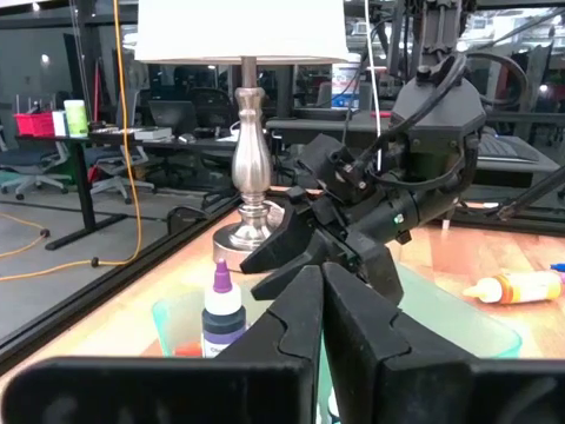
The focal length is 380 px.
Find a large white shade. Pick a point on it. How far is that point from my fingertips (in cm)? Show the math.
Where the fingertips would meet: pixel (323, 282), depth ≈ 11.0 cm
Large white shade: pixel (194, 31), depth ≈ 47.2 cm
Ahead = object depth − fingertip depth = 47.2 − 11.0 = 36.2 cm
Right of the fingertips ≈ -12.6 cm
Down from the fingertips ≈ -24.9 cm
Distance = √(ahead² + right² + down²) = √(36.2² + (-12.6)² + (-24.9)²) = 45.7 cm
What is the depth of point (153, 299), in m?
0.452
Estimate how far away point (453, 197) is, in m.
0.324
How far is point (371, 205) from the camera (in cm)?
32.6
